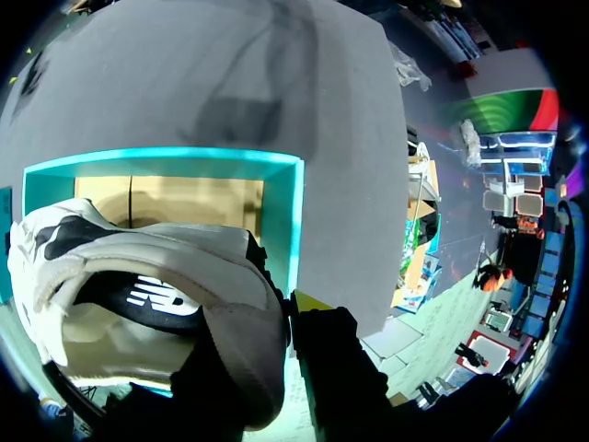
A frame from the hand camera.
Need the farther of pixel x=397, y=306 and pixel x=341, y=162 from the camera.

Pixel x=397, y=306, I'd say.

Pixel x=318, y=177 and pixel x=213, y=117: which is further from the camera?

Pixel x=318, y=177 is farther.

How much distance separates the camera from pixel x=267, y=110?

It's about 0.281 m away.

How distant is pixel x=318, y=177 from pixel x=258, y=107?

0.156 m

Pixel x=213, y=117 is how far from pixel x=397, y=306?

They're about 1.676 m apart.

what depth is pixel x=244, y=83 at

I'd estimate 0.263 m.

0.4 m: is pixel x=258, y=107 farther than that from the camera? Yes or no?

No.

